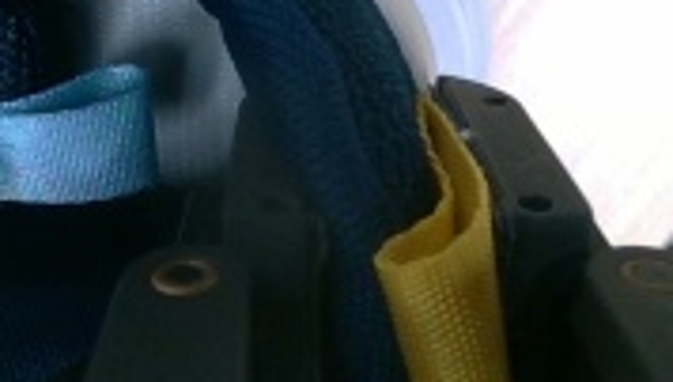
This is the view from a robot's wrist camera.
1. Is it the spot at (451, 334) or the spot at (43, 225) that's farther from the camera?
The spot at (43, 225)
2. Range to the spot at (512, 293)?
3.2 inches
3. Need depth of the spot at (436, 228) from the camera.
3.2 inches
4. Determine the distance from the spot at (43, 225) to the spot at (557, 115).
5.4 inches
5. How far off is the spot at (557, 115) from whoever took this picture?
8.4 inches
